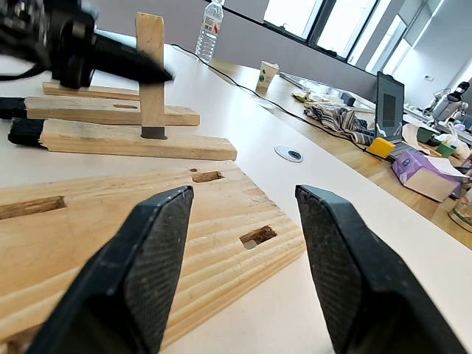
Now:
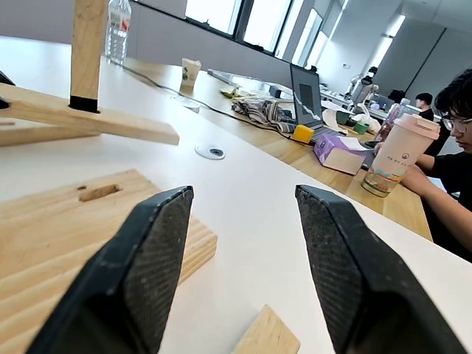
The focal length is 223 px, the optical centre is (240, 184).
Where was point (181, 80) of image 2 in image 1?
[257, 81]
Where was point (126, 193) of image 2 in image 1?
[227, 181]
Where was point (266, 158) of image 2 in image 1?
[343, 168]
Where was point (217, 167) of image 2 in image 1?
[295, 169]
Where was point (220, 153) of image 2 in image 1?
[298, 156]
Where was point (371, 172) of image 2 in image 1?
[464, 202]
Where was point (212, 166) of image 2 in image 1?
[290, 168]
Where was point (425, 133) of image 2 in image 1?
out of view
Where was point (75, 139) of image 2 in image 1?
[176, 127]
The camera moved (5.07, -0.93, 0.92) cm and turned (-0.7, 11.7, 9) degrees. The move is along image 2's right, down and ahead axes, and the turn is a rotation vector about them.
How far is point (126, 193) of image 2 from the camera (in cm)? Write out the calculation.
In image 1: (227, 181)
Lens distortion: small
Corrected for the turn = (227, 181) rotated by (0.7, -11.7, -9) degrees = (180, 184)
Disparity in x = 180 − 126 = 54 px
Pixels from centre = 180 − 240 = -60 px
Depth = (focal length × move right − pixels from centre × move ahead) / disparity = (223 × 5.07 − (-60) × 0.92) / 54 = (1130.61 − (-55.2)) / 54 = 1185.81 / 54 = 22.0 cm
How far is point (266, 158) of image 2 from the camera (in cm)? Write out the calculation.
In image 1: (343, 168)
Lens distortion: small
Corrected for the turn = (343, 168) rotated by (0.7, -11.7, -9) degrees = (288, 155)
Disparity in x = 288 − 266 = 22 px
Pixels from centre = 288 − 240 = 48 px
Depth = (focal length × move right − pixels from centre × move ahead) / disparity = (223 × 5.07 − 48 × 0.92) / 22 = (1130.61 − 44.16) / 22 = 1086.45 / 22 = 49.4 cm
